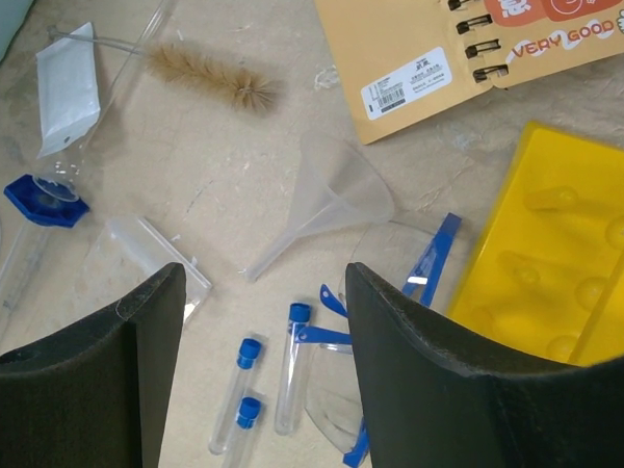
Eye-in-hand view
A scan reads the image's pixels row by row starting from the top. Which does it reach first, the blue cap @ (250,347) or the brown notebook? Answer: The brown notebook
A horizontal line sweeps up the photo from the bottom edge. Which of the brown notebook or the blue cap @ (250,347) does it touch first? Answer: The blue cap
A point further along the ray from the blue cap @ (250,347) past the brown notebook lies on which side of the brown notebook, right or left? Answer: Right
Which direction, right or left as seen in the image, should the brown notebook be nudged to get it farther from the blue cap @ (250,347)? Answer: Right
